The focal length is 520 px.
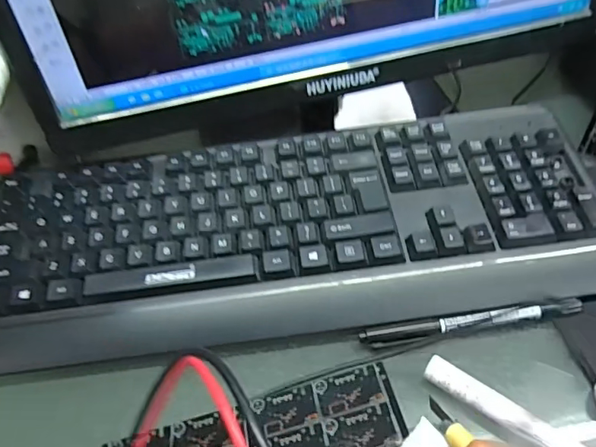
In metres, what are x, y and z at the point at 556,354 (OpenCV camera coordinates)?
(0.158, 0.080, 0.319)

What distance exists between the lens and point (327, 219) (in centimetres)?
35.8

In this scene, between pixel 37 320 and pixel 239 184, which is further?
pixel 239 184

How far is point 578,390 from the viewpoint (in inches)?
11.95

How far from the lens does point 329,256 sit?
0.342 meters

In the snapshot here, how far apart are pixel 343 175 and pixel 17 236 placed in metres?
0.236

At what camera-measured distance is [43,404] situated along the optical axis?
480 millimetres

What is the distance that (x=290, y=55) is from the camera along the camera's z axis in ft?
1.227

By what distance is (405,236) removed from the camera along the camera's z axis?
0.348 meters

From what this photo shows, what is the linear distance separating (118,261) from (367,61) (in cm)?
23.2

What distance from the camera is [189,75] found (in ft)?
1.215

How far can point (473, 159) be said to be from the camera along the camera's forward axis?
38.2cm

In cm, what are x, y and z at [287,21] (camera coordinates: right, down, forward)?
(-0.7, -14.1, 36.2)

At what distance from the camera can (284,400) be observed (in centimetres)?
29.6

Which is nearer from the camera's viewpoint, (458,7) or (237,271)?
(237,271)

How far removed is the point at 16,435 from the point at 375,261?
0.362 metres

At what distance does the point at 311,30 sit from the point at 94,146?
18.8cm

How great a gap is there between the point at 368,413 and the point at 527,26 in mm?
322

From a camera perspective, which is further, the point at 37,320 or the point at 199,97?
the point at 199,97

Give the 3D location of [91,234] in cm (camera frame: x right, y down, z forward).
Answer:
(-14.5, 0.8, 36.1)

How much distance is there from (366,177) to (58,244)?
22.3cm
